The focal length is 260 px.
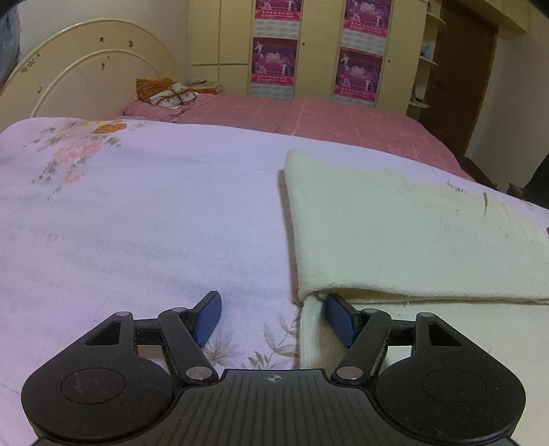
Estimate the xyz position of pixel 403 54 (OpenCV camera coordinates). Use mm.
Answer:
(1111, -1594, 1595)

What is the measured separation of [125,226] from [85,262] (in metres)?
0.044

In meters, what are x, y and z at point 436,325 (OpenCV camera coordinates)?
(0.061, 0.033, 0.079)

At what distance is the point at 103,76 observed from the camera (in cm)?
94.2

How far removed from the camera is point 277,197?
220 mm

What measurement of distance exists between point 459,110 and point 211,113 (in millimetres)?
2836

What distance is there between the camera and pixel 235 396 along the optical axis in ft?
0.177

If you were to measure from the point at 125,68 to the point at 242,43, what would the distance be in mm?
1126

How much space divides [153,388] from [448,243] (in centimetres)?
24.1

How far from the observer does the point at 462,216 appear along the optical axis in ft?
0.761

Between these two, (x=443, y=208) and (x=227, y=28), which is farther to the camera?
(x=227, y=28)

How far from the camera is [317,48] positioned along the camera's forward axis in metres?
1.720

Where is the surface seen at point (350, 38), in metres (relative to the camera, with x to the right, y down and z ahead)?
(0.625, -1.672, 1.601)

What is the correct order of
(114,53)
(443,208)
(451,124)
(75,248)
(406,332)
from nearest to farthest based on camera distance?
(406,332)
(75,248)
(443,208)
(114,53)
(451,124)

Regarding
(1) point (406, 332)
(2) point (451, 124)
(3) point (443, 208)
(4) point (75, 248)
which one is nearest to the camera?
(1) point (406, 332)

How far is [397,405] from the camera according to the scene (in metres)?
0.046

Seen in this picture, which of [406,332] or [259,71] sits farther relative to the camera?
[259,71]

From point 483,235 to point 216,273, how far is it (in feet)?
0.885

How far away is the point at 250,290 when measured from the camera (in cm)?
15.0

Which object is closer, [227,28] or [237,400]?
[237,400]

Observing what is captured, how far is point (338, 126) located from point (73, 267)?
1.076m

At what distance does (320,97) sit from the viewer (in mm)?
2027

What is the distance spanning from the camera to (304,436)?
0.042m
